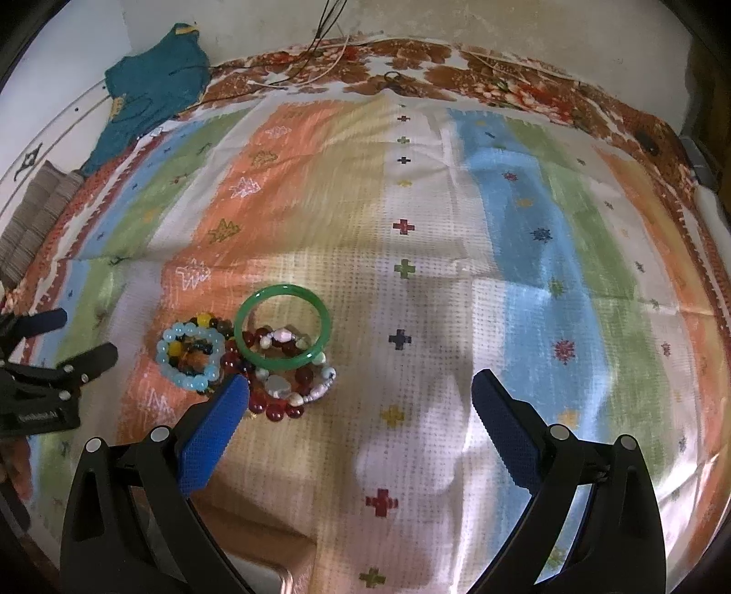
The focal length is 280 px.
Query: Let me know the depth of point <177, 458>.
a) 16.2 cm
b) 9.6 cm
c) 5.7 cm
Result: c)
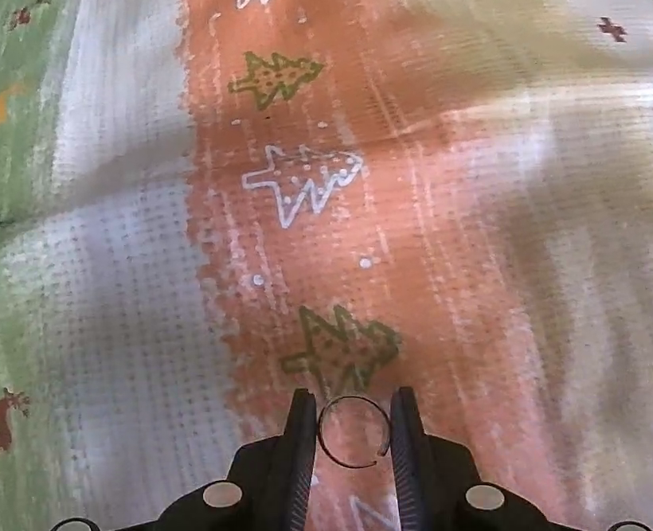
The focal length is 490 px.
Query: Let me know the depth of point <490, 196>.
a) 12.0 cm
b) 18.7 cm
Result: b)
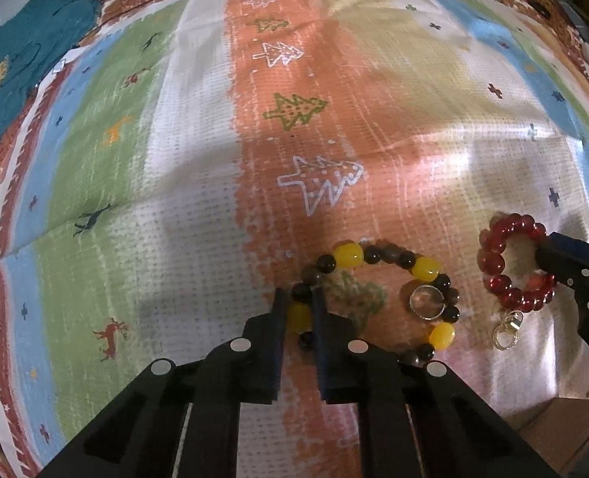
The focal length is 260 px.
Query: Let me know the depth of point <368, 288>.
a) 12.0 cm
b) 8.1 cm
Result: a)
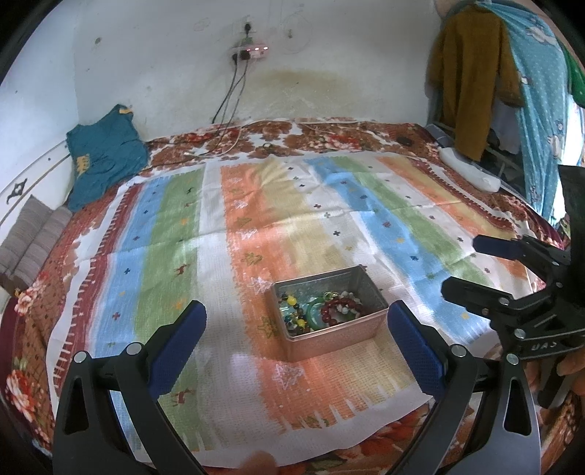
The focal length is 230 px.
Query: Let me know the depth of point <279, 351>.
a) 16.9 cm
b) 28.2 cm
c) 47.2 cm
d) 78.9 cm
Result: b)
